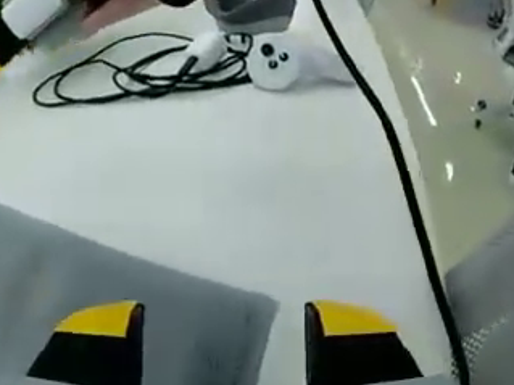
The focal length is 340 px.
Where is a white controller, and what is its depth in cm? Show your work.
Pixel: (282, 63)
Endpoints: (247, 65), (335, 55)
Size in the image = sqrt((335 - 247)^2 + (65 - 55)^2) = 89 px
Actual size: about 10.6 cm
Depth = focal length * actual size / size in the image = 340 * 10.6 / 89 = 40.5 cm
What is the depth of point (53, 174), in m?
0.266
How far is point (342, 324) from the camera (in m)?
0.091
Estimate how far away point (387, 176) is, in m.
0.257
